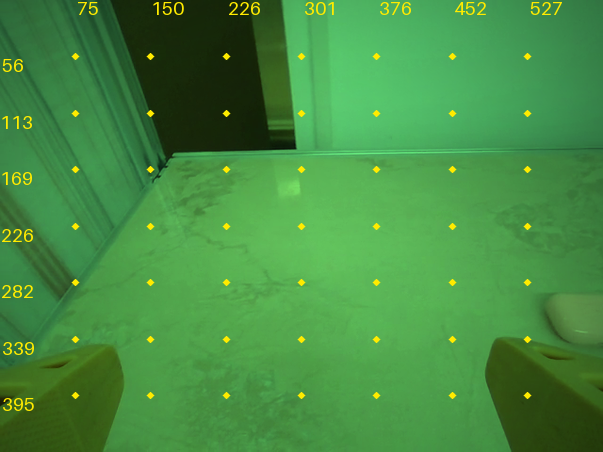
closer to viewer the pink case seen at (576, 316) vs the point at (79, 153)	the pink case seen at (576, 316)
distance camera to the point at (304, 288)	36.6 cm
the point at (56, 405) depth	6.9 cm
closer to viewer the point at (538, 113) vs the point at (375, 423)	the point at (375, 423)
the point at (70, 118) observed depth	46.2 cm
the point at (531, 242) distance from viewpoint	38.7 cm
